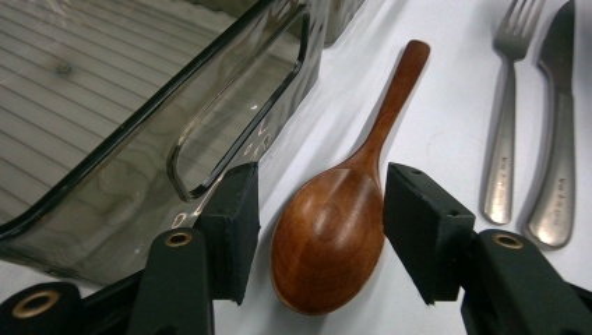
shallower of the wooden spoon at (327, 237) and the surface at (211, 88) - The surface at (211, 88)
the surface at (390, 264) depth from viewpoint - 4.9 in
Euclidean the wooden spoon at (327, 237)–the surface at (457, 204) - 1.7 in
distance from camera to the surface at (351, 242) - 4.0 in
